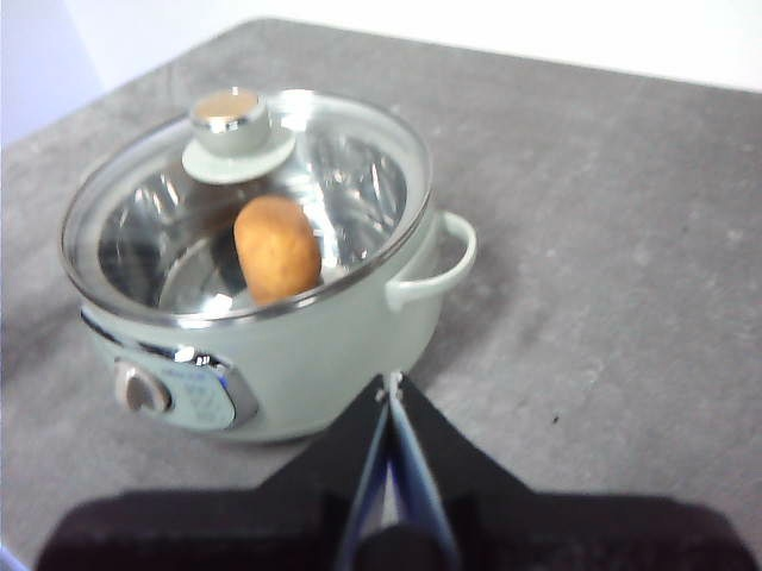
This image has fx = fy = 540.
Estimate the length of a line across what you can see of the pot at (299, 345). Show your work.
Actual size ≈ 22.4 cm
Opposite edges: (104, 356), (429, 168)
Size in the image = √((429 − 104)² + (356 − 168)²) = 375 px
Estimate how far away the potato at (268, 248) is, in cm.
36.2
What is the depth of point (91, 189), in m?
0.362
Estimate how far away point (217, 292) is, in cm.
42.5
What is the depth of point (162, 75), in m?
0.844
